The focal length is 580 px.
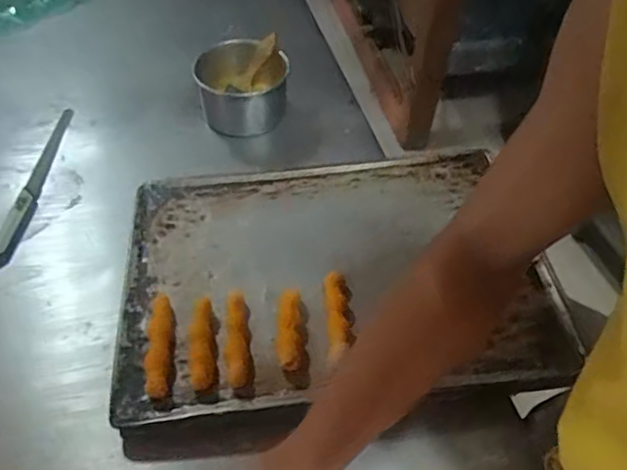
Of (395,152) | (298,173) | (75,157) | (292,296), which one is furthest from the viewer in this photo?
(395,152)

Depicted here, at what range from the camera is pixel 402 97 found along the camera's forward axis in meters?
2.06

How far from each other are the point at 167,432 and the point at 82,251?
0.29 m

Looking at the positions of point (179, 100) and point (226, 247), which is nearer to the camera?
point (226, 247)

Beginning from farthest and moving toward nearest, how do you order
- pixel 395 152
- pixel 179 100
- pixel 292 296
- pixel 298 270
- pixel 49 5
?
1. pixel 395 152
2. pixel 49 5
3. pixel 179 100
4. pixel 298 270
5. pixel 292 296

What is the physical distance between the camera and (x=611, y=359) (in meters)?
0.34

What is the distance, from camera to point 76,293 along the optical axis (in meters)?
0.66

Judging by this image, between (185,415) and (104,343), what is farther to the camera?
(104,343)

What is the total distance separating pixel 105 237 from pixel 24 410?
24.4cm

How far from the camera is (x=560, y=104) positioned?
325 mm

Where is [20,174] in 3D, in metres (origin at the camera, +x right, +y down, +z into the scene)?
(-0.415, -0.086, 0.811)

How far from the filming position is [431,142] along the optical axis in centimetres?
220.0

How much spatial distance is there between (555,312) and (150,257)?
1.444ft

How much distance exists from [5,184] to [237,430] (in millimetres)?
517

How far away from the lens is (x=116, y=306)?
25.77 inches

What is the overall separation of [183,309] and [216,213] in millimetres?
147

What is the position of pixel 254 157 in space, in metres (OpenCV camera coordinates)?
(-0.089, -0.116, 0.864)

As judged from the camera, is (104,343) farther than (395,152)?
No

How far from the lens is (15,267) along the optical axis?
690 millimetres

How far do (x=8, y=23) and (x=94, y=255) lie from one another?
2.085 ft

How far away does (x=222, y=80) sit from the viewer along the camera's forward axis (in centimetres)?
85.0

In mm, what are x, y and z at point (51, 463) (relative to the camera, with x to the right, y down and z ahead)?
(-245, 213, 526)

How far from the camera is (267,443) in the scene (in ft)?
1.72
